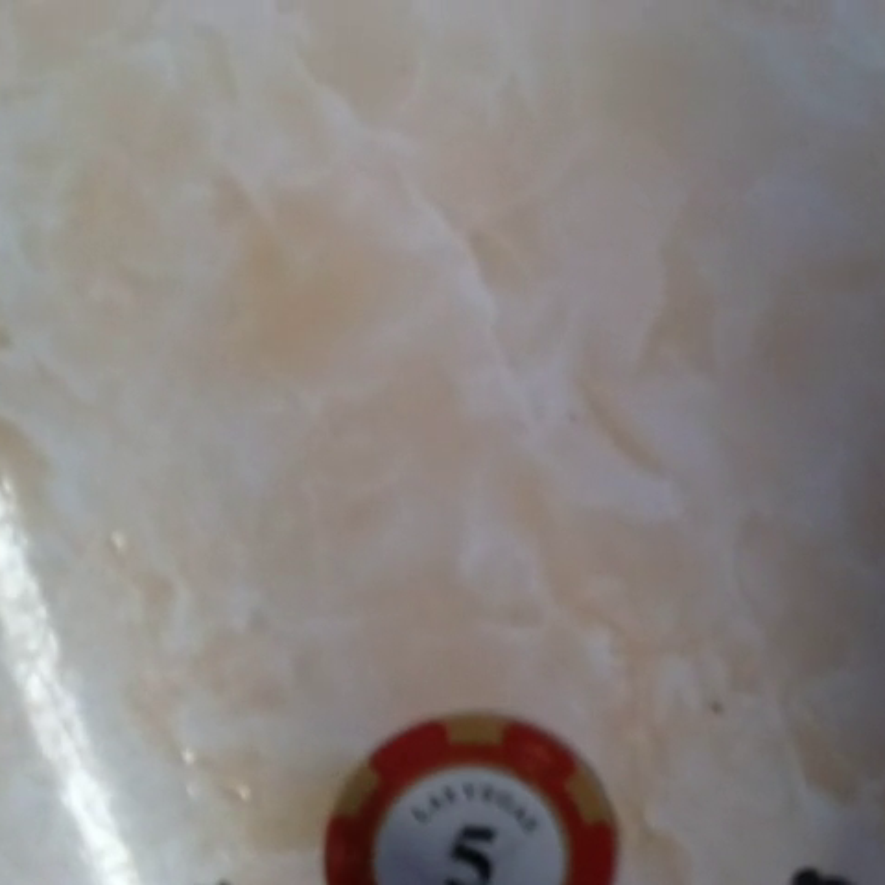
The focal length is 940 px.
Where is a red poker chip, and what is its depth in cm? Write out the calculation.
Location: (476, 797)
Edge pixels: (340, 799), (605, 799)
Size in the image = 605 - 340 = 265 px
Physical size ≈ 3.7 cm
Distance = focal length × physical size / size in the image = 940 × 3.7 / 265 = 13.1 cm
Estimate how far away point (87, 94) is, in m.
0.14
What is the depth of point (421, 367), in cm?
13.4
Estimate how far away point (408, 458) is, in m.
0.13
